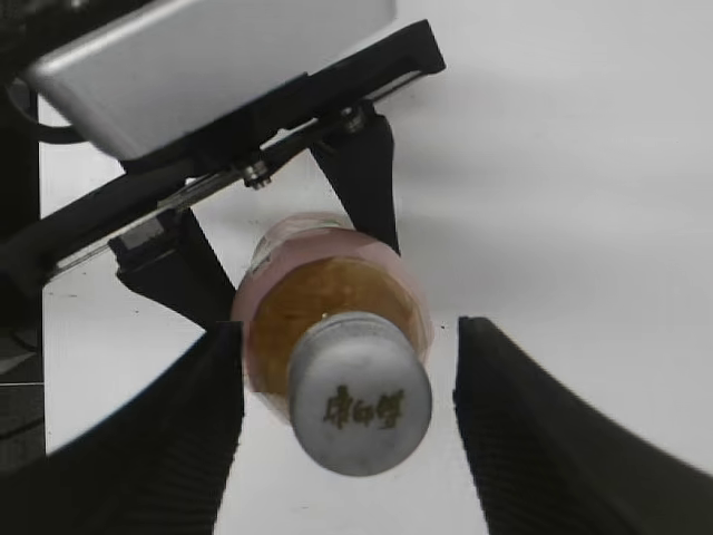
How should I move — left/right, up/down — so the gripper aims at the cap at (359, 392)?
0.0 inches right and 0.1 inches down, then it's aligned.

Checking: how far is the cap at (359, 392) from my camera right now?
Depth: 4.5 inches.

